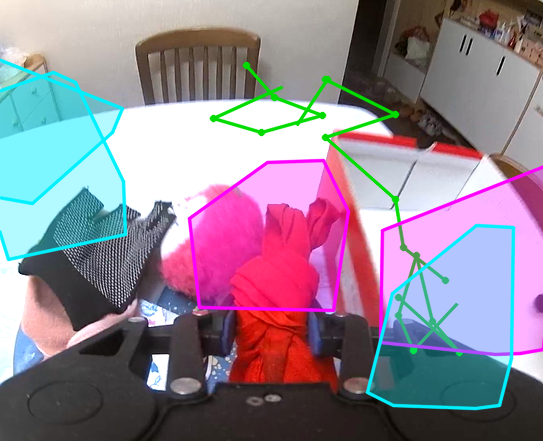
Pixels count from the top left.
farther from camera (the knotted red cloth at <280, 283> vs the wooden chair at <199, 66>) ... The wooden chair.
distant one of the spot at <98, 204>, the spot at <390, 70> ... The spot at <390, 70>.
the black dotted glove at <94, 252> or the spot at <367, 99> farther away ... The spot at <367, 99>.
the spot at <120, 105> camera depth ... 1.078 metres.
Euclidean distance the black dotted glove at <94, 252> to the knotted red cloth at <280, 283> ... 0.188 metres.
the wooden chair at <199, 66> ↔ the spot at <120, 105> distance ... 0.393 metres.
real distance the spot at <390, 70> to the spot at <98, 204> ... 3.031 metres.
